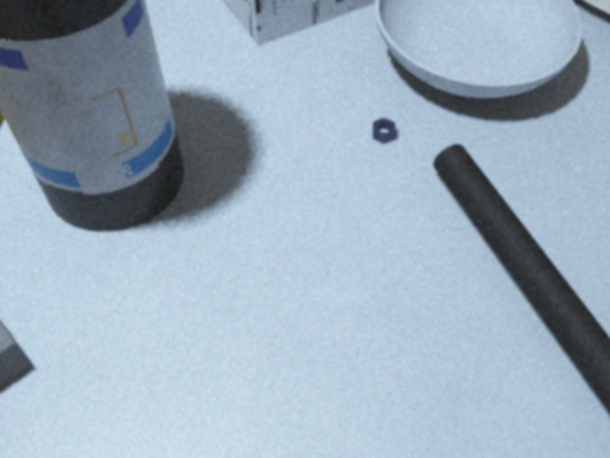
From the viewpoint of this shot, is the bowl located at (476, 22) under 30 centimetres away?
no
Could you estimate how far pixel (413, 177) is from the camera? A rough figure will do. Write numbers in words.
forty-seven centimetres
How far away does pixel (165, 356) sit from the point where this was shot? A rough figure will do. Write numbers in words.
forty centimetres
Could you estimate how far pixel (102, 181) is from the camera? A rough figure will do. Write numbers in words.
forty-one centimetres
